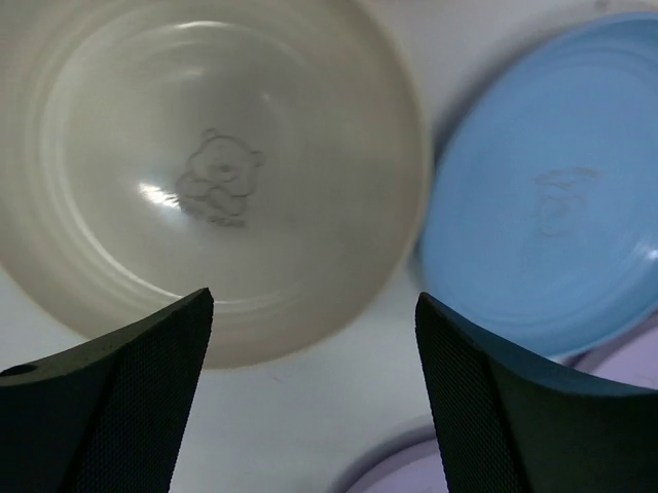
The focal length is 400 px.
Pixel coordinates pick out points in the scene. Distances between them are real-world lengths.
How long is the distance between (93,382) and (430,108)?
0.183 m

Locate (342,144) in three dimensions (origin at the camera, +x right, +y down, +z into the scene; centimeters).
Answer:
(0.8, -5.2, 19.8)

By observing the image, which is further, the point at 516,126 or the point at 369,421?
the point at 369,421

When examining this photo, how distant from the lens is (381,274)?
0.221 m

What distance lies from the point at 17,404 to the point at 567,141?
10.00 inches

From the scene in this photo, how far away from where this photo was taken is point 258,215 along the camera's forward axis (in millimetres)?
206

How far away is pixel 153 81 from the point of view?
173 millimetres

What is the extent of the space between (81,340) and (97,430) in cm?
16.7

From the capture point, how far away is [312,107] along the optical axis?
188mm

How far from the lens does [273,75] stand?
18.0 centimetres

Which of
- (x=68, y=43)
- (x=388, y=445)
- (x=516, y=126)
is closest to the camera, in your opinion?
(x=68, y=43)

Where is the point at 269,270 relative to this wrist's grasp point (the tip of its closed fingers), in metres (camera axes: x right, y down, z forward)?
(-0.026, -0.006, 0.071)

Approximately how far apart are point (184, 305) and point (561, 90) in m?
0.211

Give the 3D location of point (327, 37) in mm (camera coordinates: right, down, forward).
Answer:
(0, -94, 177)

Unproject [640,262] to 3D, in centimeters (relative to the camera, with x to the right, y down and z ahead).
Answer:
(21.1, 0.9, 26.8)

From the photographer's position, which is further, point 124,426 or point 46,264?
point 46,264

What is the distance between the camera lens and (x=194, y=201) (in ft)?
0.647

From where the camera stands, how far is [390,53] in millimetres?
185

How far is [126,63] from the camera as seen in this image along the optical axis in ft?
0.551

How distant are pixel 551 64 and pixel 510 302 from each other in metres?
0.142

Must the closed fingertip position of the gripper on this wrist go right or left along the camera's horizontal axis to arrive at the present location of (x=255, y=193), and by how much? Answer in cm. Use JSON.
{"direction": "left", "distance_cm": 3.0}

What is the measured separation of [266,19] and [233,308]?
145mm

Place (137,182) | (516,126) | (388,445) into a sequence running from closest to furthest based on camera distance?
(137,182)
(516,126)
(388,445)

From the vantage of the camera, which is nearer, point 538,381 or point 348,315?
point 538,381

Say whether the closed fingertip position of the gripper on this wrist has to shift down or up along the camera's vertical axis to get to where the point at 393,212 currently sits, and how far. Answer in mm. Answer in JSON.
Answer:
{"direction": "up", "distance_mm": 38}

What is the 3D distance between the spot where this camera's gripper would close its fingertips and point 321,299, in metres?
0.077

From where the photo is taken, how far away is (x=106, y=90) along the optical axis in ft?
0.560
